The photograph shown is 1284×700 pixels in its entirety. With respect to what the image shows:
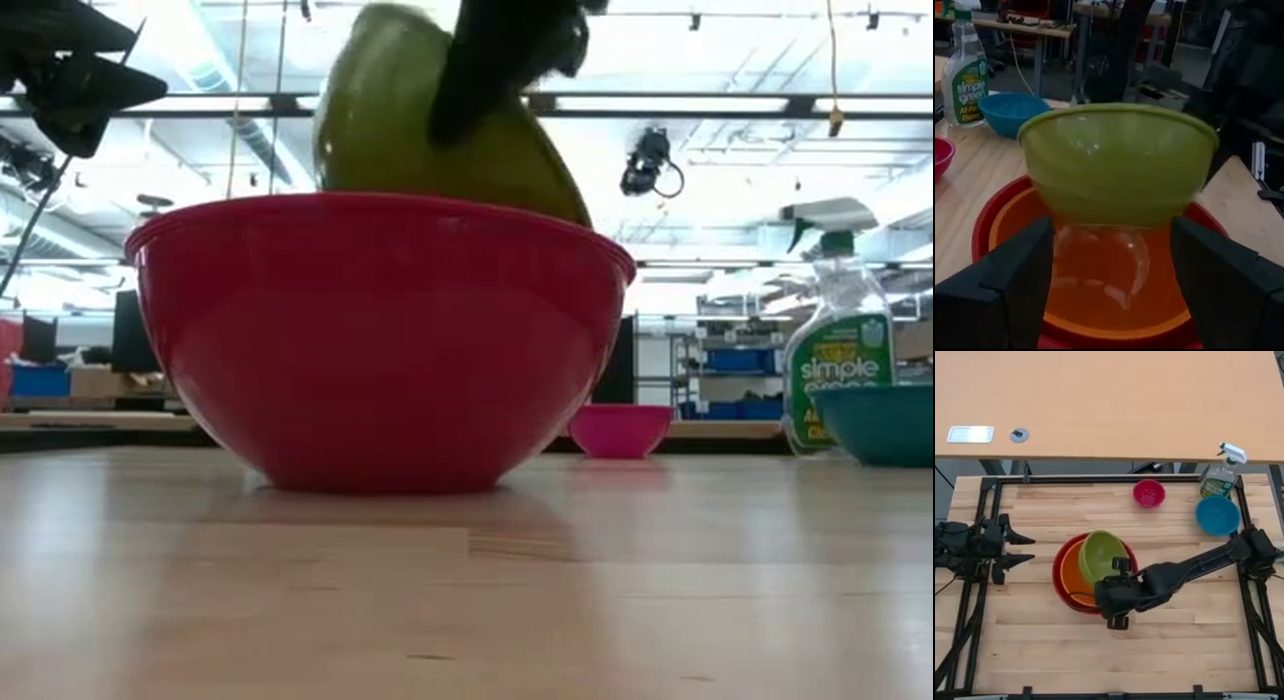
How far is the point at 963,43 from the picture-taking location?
0.59 m

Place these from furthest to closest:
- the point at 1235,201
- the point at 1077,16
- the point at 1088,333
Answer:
the point at 1077,16, the point at 1235,201, the point at 1088,333

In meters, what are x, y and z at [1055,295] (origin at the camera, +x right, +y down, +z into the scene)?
(-0.058, 0.130, 0.329)

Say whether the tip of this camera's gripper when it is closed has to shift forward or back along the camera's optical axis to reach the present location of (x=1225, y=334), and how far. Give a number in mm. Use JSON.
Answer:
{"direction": "back", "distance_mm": 35}

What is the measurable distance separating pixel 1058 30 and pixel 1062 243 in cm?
241.5

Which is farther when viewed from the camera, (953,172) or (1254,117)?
(953,172)

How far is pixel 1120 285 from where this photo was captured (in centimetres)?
35.0

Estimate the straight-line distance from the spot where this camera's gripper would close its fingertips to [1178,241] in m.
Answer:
0.02

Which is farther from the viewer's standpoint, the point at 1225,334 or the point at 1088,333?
the point at 1088,333

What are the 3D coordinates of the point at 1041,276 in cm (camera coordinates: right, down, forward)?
(-1.9, 2.7, 8.4)

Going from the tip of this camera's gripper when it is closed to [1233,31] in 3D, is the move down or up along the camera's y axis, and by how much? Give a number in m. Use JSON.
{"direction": "up", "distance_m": 0.151}

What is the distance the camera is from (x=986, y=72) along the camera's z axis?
64.4 centimetres

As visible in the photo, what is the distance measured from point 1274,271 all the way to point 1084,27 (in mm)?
2925

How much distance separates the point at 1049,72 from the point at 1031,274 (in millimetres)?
3867

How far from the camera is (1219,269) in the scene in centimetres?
7.6

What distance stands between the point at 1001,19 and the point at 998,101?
2.16 meters

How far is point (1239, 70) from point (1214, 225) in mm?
167

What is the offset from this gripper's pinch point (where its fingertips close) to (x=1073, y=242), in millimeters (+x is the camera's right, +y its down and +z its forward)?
(-47, 60, 259)

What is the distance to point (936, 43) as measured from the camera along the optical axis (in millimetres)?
3351

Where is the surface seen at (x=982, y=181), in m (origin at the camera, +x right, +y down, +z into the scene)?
(-0.215, 0.012, 0.516)

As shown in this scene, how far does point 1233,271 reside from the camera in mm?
71

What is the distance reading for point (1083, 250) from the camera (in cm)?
36.8

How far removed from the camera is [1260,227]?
0.55m

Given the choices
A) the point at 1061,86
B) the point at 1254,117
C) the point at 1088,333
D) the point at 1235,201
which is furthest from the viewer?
the point at 1061,86

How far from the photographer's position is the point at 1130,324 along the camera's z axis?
311 mm

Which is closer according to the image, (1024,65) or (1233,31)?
(1233,31)

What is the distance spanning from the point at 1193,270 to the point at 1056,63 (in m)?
3.79
